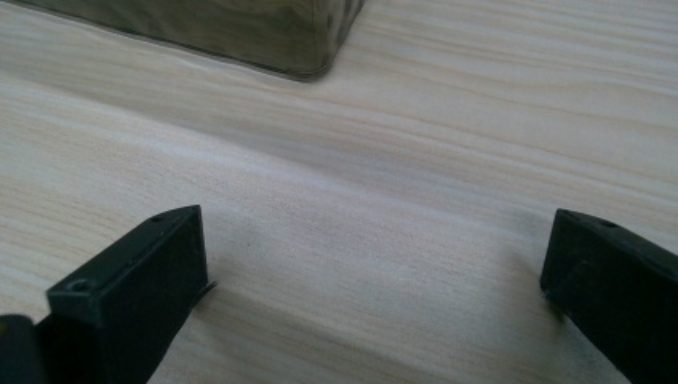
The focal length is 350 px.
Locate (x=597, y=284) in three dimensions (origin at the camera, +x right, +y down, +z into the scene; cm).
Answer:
(5.2, 1.9, 7.0)

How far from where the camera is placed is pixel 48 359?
4.8 centimetres

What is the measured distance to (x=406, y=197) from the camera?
0.369 ft

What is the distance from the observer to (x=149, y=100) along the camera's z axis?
0.422 ft

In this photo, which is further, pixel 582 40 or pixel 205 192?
pixel 582 40

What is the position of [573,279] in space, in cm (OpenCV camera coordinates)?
(5.1, 1.9, 7.5)

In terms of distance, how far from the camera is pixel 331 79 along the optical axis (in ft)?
0.440

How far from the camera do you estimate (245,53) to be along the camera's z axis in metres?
0.132

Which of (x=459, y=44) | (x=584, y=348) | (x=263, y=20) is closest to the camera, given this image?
(x=584, y=348)

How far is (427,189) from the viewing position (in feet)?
0.373

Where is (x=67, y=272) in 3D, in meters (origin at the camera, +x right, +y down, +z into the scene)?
(-0.078, 0.023, 0.099)

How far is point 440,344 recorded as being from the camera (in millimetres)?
93

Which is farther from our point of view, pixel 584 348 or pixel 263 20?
pixel 263 20

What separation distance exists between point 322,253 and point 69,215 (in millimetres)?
81

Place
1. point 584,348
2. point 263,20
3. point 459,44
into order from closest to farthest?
point 584,348 < point 263,20 < point 459,44

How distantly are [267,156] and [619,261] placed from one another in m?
0.097

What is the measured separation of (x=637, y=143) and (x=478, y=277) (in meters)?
0.081

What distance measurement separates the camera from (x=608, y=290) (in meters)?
0.067

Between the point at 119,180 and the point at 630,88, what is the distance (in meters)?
0.190

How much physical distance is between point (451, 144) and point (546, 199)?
0.115 ft

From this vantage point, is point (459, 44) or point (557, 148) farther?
point (459, 44)

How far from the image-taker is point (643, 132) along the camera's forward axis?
4.91 inches

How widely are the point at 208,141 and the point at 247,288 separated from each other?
5.4 cm
